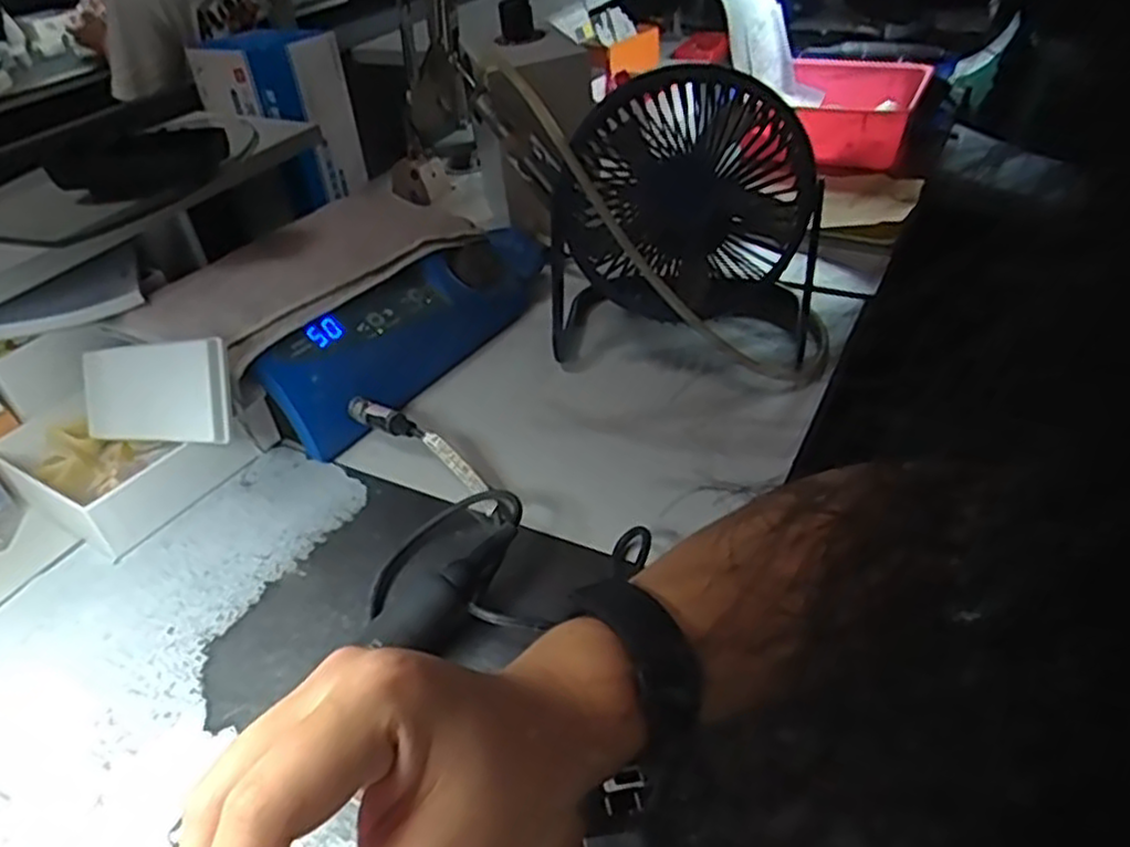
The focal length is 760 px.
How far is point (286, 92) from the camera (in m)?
0.66
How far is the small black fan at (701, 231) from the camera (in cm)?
53.8
